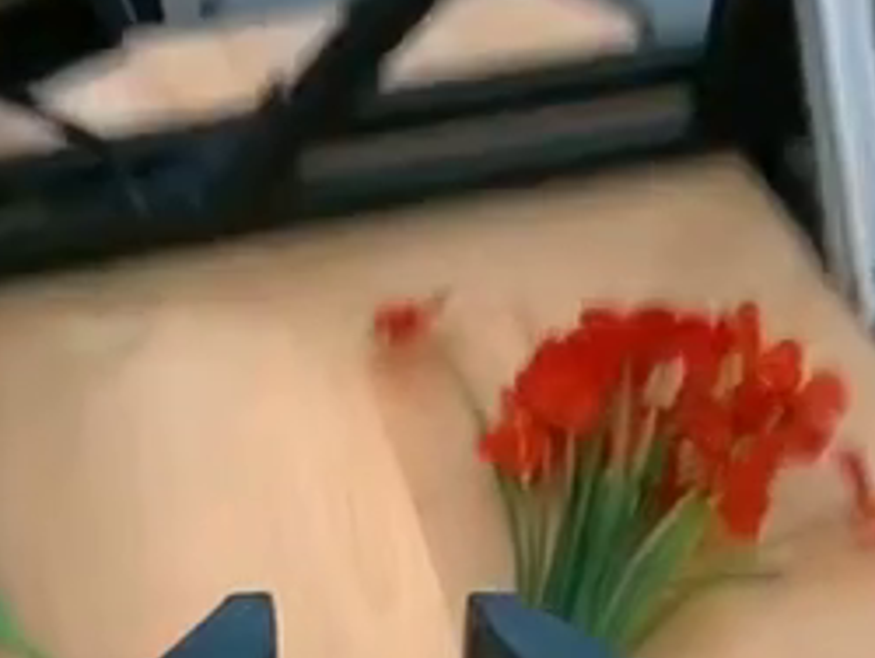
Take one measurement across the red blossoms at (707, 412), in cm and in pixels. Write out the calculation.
Physical size ≈ 10.1 cm
Endpoints: (525, 365), (830, 444)
Size in the image = √((830 − 525)² + (444 − 365)²) = 315 px
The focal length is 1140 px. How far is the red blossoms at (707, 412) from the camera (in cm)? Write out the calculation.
Distance = focal length × physical size ÷ size in the image = 1140 × 10.1 ÷ 315 = 36.6 cm
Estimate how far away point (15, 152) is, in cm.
50.0
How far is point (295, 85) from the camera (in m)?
0.45
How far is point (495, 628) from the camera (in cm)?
10.0
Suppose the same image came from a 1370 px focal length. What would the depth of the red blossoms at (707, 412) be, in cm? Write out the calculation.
Distance = focal length × physical size ÷ size in the image = 1370 × 10.1 ÷ 315 = 43.9 cm
